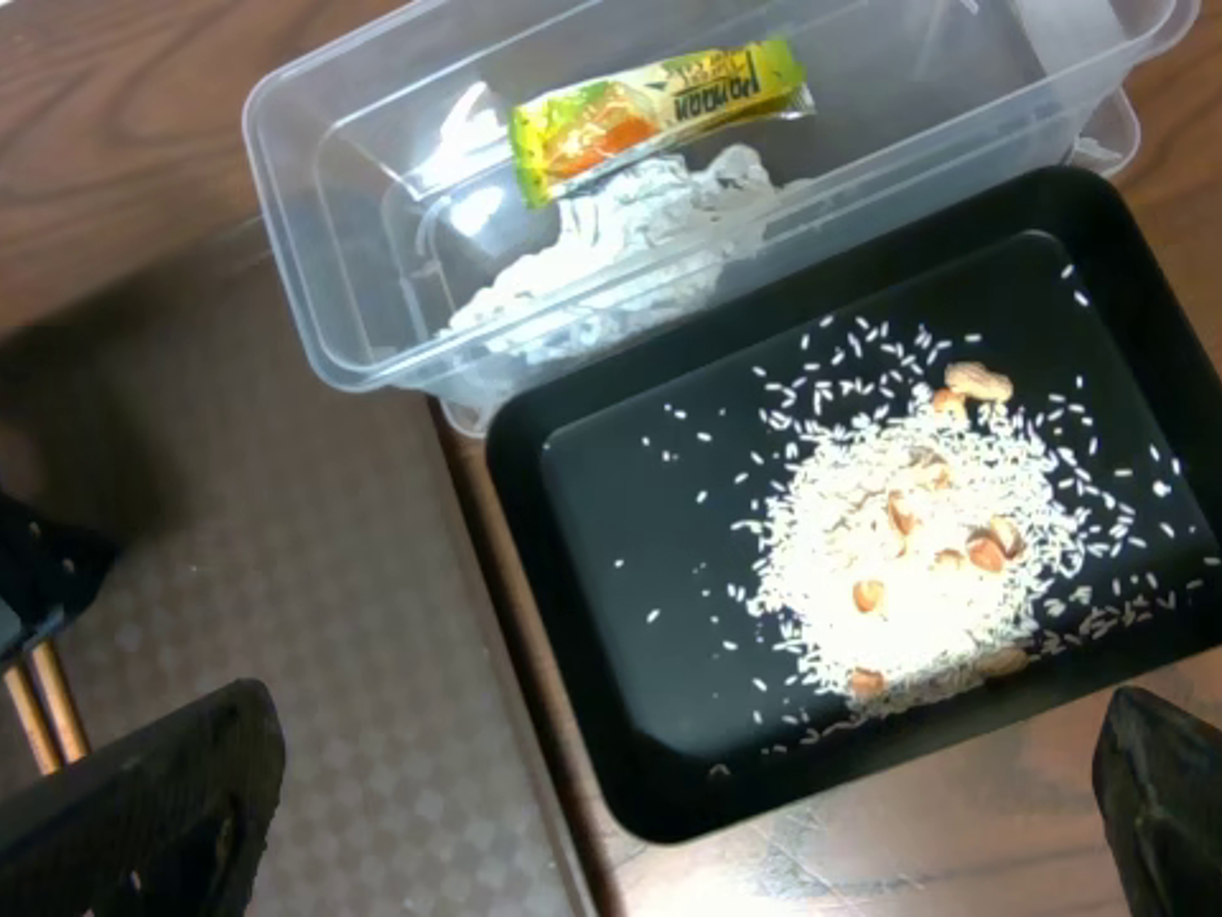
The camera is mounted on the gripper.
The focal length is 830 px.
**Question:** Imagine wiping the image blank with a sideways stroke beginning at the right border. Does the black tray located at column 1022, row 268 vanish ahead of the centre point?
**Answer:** Yes.

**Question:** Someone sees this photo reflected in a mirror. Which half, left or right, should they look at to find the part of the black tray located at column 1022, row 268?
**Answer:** Left.

